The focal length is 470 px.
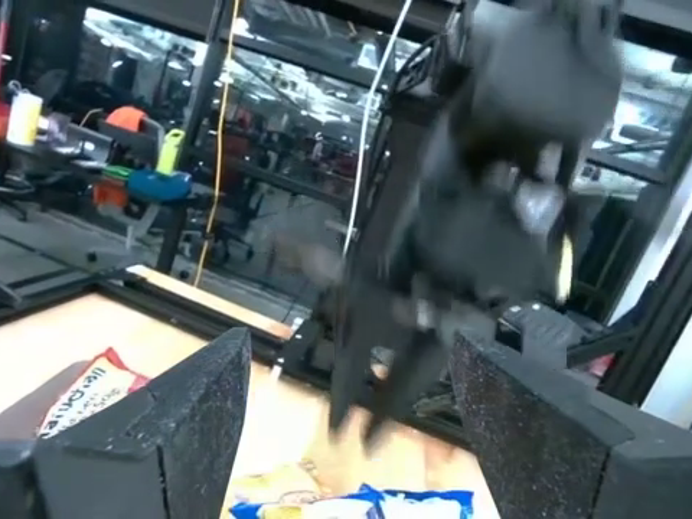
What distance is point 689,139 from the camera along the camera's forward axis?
3.164m

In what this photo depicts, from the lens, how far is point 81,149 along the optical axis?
2.045m

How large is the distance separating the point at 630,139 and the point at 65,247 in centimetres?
392.0

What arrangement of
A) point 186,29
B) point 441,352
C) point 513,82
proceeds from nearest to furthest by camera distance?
point 513,82 < point 441,352 < point 186,29

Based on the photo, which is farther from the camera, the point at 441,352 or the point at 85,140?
the point at 85,140

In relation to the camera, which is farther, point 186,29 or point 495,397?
point 186,29

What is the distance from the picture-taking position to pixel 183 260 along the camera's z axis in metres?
2.916

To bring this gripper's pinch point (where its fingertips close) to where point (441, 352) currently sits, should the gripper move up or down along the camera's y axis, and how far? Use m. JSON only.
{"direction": "down", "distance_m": 0.029}

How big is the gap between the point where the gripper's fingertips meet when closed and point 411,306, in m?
0.140

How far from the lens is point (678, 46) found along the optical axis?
311.3 centimetres

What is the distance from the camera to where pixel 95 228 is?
138.14 inches

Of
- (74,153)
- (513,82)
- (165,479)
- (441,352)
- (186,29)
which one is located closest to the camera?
(165,479)

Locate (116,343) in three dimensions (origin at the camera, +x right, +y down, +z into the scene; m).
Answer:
(-0.295, 0.108, 0.572)

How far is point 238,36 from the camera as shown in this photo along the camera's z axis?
11.068 ft

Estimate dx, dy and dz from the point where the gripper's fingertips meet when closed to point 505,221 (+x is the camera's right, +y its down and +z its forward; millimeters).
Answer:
(71, -37, 109)

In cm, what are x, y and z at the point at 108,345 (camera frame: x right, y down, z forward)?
(-30.0, 10.8, 56.2)

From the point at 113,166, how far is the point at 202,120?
1.526 metres

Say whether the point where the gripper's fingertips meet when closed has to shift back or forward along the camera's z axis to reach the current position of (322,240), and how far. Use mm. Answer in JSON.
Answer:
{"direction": "forward", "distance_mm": 141}

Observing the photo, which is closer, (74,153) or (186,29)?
(74,153)

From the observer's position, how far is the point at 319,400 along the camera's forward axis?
629 mm

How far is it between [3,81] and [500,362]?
2522mm

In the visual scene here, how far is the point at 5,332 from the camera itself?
501 millimetres

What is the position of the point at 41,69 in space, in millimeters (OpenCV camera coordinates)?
(-2272, -1416, 3273)

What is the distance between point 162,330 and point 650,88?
3645 mm

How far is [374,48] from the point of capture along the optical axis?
3350 mm

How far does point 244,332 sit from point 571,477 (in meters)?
0.067

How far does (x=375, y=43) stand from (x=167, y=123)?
5.355 ft
